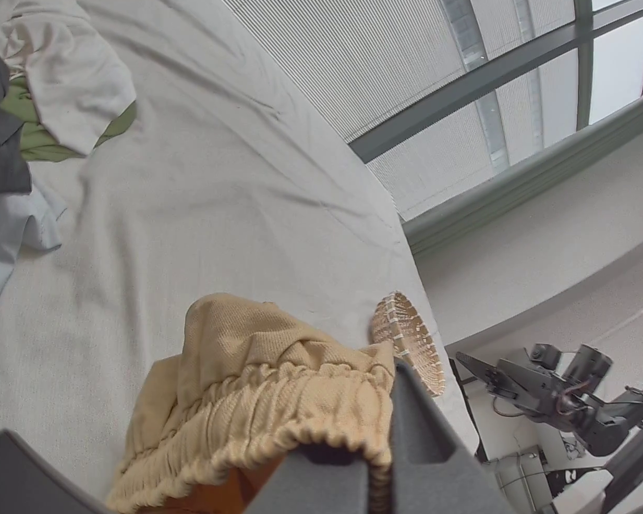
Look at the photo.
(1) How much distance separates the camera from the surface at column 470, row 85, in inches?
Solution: Roughly 43.7 in from the viewpoint.
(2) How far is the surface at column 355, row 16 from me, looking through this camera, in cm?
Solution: It's 89.0 cm away.
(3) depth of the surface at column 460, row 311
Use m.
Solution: 1.880 m.
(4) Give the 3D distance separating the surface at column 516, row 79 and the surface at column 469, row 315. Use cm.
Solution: It comes to 165.2 cm.
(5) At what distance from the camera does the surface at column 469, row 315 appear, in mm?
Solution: Its depth is about 1831 mm.
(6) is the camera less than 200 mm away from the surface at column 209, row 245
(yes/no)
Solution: no
